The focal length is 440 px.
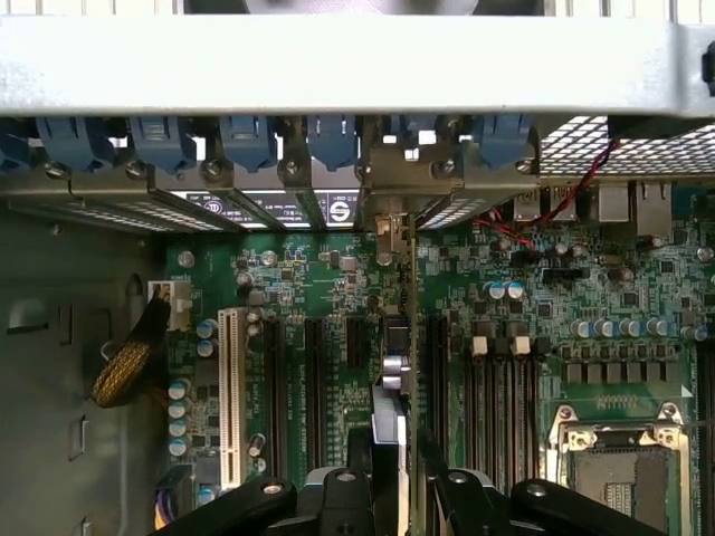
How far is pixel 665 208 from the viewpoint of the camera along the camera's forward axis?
0.199m

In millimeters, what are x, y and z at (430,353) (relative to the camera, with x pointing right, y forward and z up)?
(37, 221, -40)

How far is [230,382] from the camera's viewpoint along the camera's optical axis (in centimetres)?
21.2

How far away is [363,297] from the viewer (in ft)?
0.736

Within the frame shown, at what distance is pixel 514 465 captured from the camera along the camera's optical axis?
22.4cm

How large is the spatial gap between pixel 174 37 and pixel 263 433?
19.2cm

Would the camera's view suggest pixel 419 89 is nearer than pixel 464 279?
Yes

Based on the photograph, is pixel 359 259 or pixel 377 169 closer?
pixel 377 169

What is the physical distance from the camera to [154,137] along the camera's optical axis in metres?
0.099

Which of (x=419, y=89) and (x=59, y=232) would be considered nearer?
(x=419, y=89)

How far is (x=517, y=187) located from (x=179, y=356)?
0.180 m

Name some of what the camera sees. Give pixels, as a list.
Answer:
- gpu (413, 335)

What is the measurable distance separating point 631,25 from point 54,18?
0.095 m

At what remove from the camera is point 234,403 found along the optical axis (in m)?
0.211

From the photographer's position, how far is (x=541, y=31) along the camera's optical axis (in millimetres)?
73

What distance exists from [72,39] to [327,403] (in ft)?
0.614

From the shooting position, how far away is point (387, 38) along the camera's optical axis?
0.072 meters

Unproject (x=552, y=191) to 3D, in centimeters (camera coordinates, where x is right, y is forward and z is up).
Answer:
(9.4, 21.1, 3.9)
